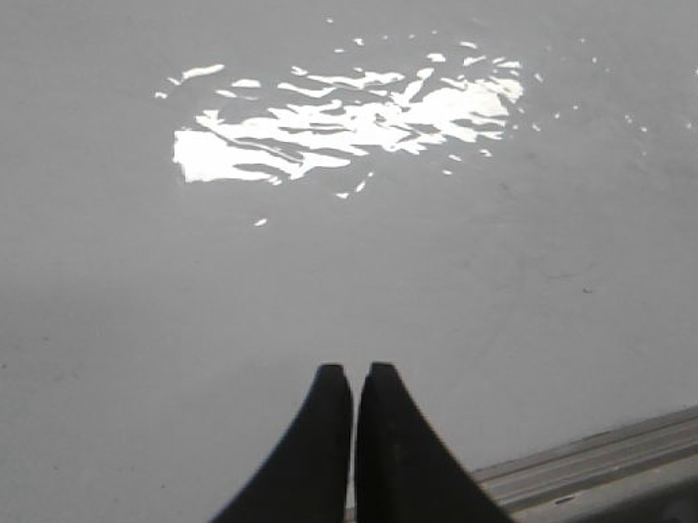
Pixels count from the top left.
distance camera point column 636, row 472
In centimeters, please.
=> 18.1 cm
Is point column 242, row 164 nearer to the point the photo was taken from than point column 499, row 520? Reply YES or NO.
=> NO
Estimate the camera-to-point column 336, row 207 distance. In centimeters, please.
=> 19.2 cm
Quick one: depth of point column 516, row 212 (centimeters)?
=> 20.2 cm
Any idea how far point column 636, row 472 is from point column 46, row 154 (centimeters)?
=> 17.8 cm
